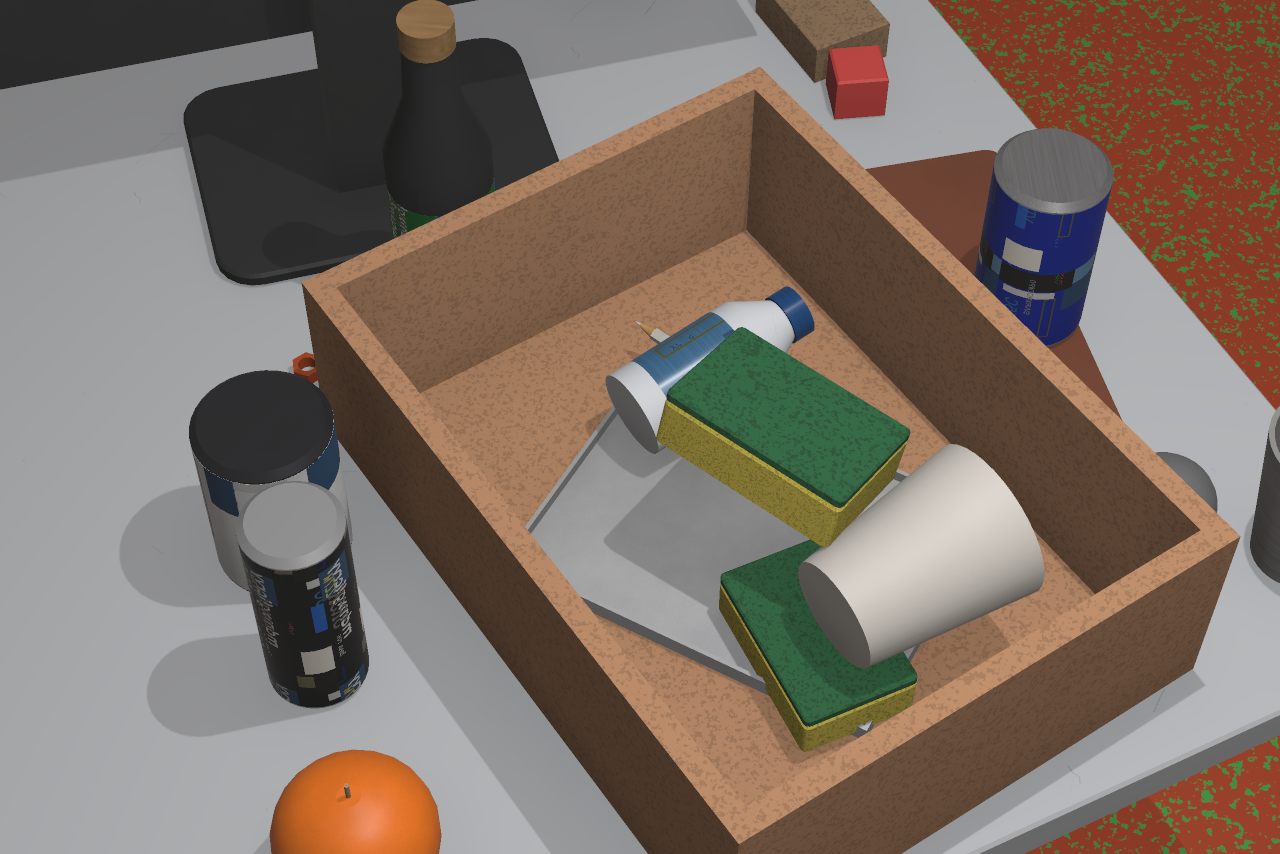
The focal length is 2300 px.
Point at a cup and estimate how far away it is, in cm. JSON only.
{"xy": [923, 560], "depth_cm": 112.7}
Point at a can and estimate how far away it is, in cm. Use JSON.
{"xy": [1044, 228], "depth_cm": 126.5}
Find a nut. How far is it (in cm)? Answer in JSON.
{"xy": [304, 363], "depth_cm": 133.6}
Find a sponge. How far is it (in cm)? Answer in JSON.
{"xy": [805, 654], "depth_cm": 117.2}
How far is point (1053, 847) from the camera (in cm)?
184.2
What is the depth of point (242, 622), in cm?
122.9
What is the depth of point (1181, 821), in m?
1.857
